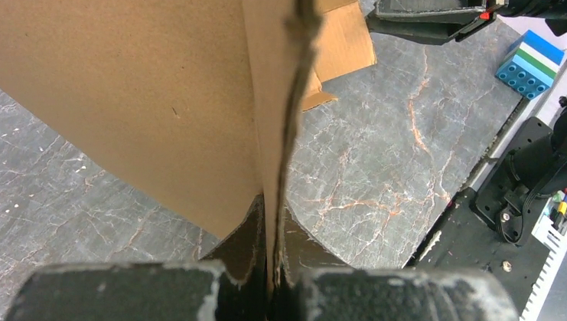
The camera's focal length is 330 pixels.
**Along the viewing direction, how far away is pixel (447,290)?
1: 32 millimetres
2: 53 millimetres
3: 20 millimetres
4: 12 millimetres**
1: 32 millimetres

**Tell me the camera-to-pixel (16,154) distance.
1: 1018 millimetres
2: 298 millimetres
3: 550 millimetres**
2: 298 millimetres

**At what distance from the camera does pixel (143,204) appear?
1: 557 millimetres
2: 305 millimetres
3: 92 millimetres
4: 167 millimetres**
2: 305 millimetres

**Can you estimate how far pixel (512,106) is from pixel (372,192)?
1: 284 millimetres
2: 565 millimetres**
1: 284 millimetres

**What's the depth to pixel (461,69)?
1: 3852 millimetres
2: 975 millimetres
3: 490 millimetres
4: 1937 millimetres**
3: 490 millimetres

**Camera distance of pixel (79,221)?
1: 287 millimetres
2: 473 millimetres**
1: 287 millimetres

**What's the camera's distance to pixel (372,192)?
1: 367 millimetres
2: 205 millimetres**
1: 367 millimetres

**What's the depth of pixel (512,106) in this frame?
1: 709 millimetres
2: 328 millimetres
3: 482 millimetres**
3: 482 millimetres

